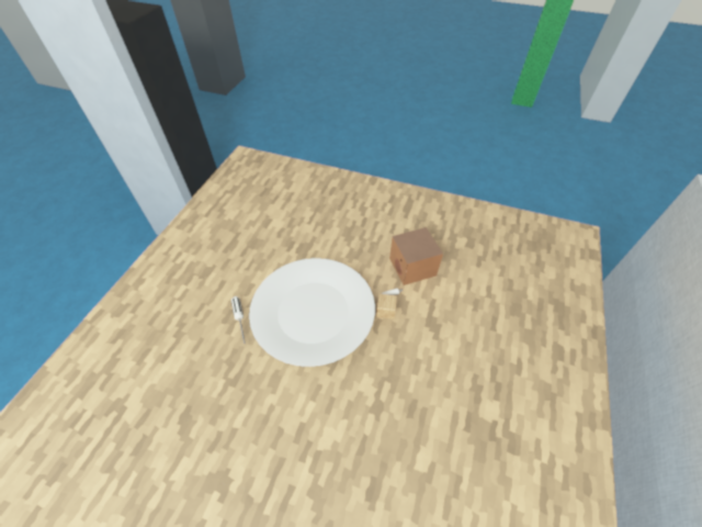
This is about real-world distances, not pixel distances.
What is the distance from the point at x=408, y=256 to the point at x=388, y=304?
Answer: 10.4 centimeters.
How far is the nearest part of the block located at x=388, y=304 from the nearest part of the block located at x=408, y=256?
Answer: 5.1 centimeters.
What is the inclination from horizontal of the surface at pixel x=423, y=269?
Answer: 90 degrees.
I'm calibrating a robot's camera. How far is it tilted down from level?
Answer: 52 degrees.
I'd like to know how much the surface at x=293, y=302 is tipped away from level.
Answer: 0 degrees.
